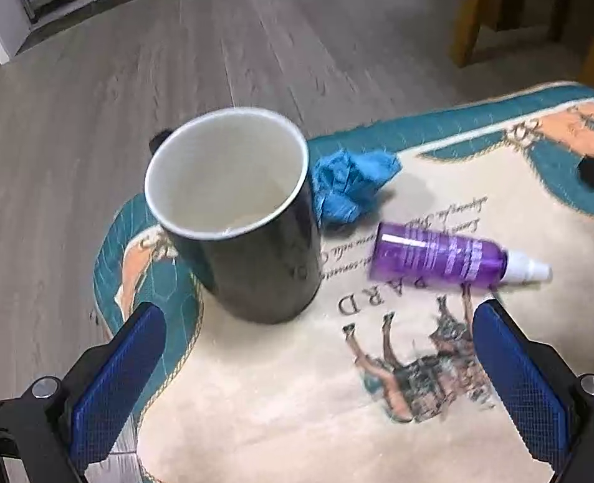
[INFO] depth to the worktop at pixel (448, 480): 183 millimeters
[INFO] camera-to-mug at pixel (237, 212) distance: 220 millimeters
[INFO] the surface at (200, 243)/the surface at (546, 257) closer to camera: the surface at (200, 243)
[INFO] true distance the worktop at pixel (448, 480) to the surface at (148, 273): 251 millimeters
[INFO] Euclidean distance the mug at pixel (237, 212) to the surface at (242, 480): 162 millimeters
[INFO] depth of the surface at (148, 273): 278 millimeters
